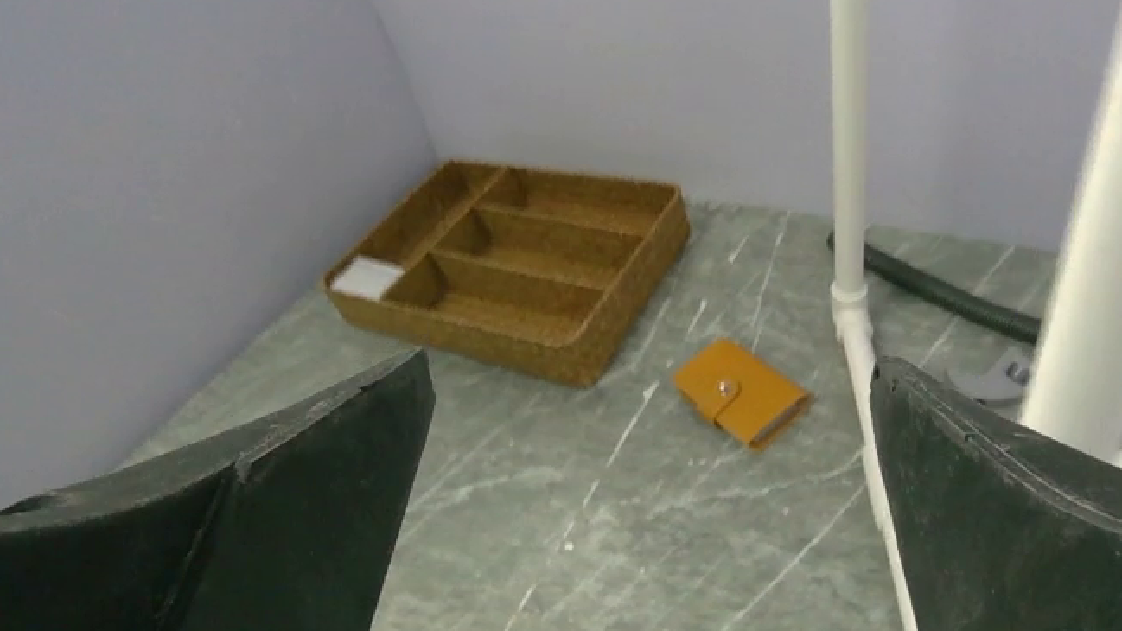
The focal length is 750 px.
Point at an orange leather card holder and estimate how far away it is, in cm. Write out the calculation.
Pixel: (745, 398)
Opposite edges: (717, 425), (761, 360)
Apparent size = √((761 - 717)² + (425 - 360)²) = 78 px
True size ≈ 7.4 cm
Depth = focal length · true size / apparent size = 750 · 7.4 / 78 = 71.2 cm
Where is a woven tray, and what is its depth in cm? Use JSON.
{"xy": [476, 251], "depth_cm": 90.5}
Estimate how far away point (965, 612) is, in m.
0.099
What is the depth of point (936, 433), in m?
0.110
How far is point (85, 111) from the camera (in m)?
0.714
